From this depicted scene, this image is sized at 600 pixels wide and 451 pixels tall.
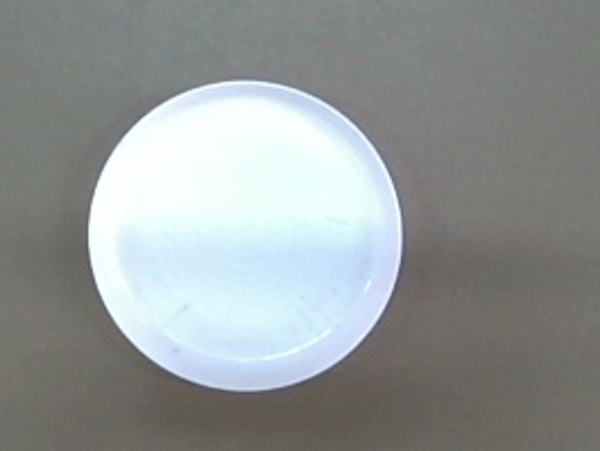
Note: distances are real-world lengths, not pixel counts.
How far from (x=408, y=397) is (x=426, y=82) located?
0.19 metres

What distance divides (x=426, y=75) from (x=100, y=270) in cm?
22.4

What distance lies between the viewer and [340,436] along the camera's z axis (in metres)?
0.55

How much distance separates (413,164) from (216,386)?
0.18m

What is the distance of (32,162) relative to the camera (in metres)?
0.53

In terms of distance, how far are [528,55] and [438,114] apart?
0.205 ft

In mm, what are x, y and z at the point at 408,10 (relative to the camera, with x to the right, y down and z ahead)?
(63, -125, 519)

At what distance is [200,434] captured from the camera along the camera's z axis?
0.55 meters

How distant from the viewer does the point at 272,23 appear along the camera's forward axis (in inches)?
20.43

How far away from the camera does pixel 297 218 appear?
1.732 ft

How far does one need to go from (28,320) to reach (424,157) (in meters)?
0.26

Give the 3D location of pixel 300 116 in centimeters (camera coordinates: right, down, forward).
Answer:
(0.0, -6.3, 51.7)

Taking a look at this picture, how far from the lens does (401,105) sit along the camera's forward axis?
526mm

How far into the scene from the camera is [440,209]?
0.53 metres

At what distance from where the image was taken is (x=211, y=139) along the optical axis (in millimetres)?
520

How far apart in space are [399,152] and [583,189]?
113 mm

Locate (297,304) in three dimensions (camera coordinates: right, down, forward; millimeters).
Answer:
(-2, 49, 534)

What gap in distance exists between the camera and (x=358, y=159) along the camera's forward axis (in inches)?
20.44
